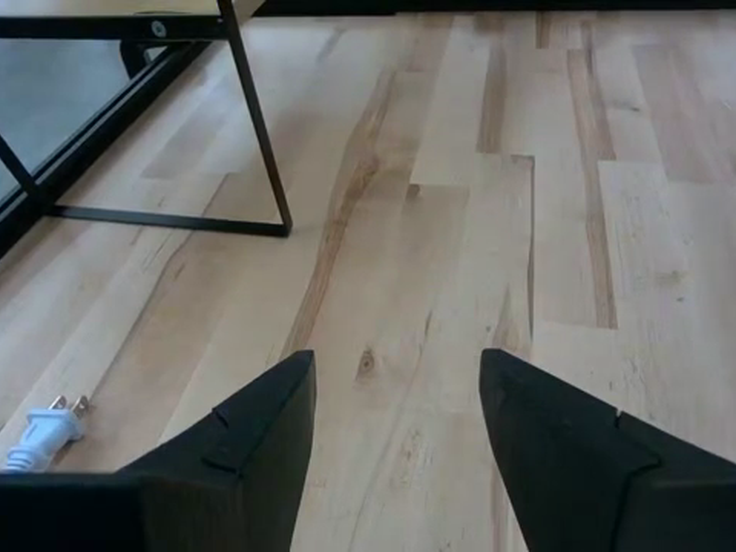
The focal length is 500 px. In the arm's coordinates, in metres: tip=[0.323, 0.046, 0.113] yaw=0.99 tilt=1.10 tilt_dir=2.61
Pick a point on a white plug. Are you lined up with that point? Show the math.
White plug: pixel (55, 427)
Spot straight below the gripper: (412, 539)
Error right in the image ≈ -0.166 m
Error up in the image ≈ 0.048 m
Image right, in the arm's axes = (cos(yaw), sin(yaw)) = (cos(0.99), sin(0.99)) = (0.549, 0.836)
Image up, in the arm's axes = (-sin(yaw), cos(yaw)) = (-0.836, 0.549)
Move = error right × image right + error up × image up = -0.166 × (0.549, 0.836) + 0.048 × (-0.836, 0.549) = (-0.131, -0.112) m
New position = tip + move = (0.323, 0.046) + (-0.131, -0.112) = (0.192, -0.066) m
Length of the move = √((-0.131)² + (-0.112)²) = 0.172 m
Lined up (within 0.02 m)? 0.172 ≥ 0.02, so no
